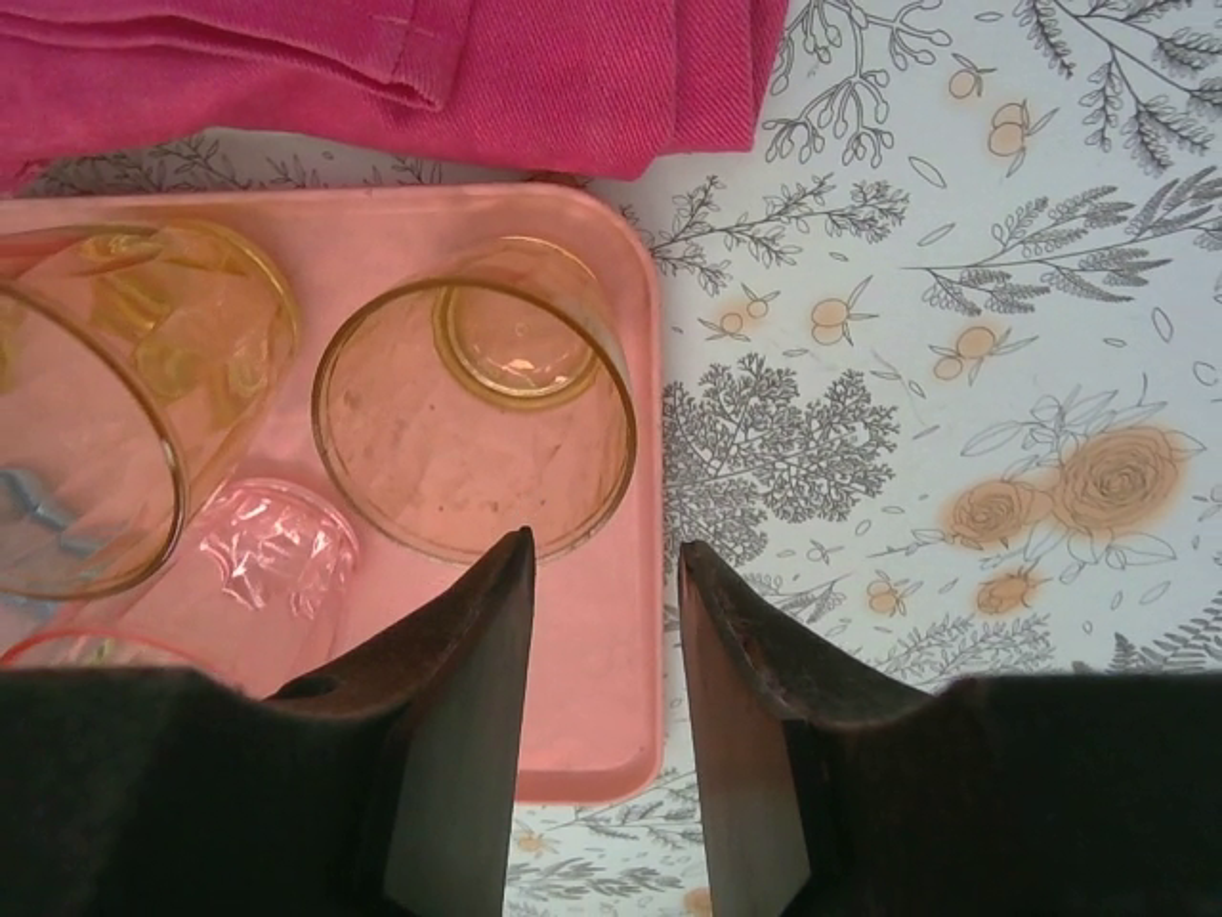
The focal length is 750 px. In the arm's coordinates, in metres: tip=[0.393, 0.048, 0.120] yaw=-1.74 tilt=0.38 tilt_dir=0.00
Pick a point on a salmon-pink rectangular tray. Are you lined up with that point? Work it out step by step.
Salmon-pink rectangular tray: at (346, 247)
Where the gripper would land: (616, 481)
Gap right in the image ≈ -0.086 m
Gap up in the image ≈ 0.036 m
Image right, in the arm's axes = (cos(yaw), sin(yaw)) = (cos(-1.74), sin(-1.74)) = (-0.168, -0.986)
Image up, in the arm's axes = (-sin(yaw), cos(yaw)) = (0.986, -0.168)
Move = gap right × image right + gap up × image up = -0.086 × (-0.168, -0.986) + 0.036 × (0.986, -0.168) = (0.050, 0.079) m
Goal = tip + move = (0.393, 0.048) + (0.050, 0.079) = (0.443, 0.127) m
Distance to move = √(0.050² + 0.079²) = 0.093 m
Lined up (within 0.02 m)? 0.093 ≥ 0.02, so no
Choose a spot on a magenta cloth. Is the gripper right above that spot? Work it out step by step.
Magenta cloth: at (592, 86)
Where the gripper would land: (616, 481)
Gap right in the image ≈ -0.010 m
Gap up in the image ≈ 0.080 m
Image right, in the arm's axes = (cos(yaw), sin(yaw)) = (cos(-1.74), sin(-1.74)) = (-0.168, -0.986)
Image up, in the arm's axes = (-sin(yaw), cos(yaw)) = (0.986, -0.168)
Move = gap right × image right + gap up × image up = -0.010 × (-0.168, -0.986) + 0.080 × (0.986, -0.168) = (0.081, -0.004) m
Goal = tip + move = (0.393, 0.048) + (0.081, -0.004) = (0.474, 0.044) m
Distance to move = √(0.081² + (-0.004)²) = 0.081 m
Lined up (within 0.02 m)? 0.081 ≥ 0.02, so no
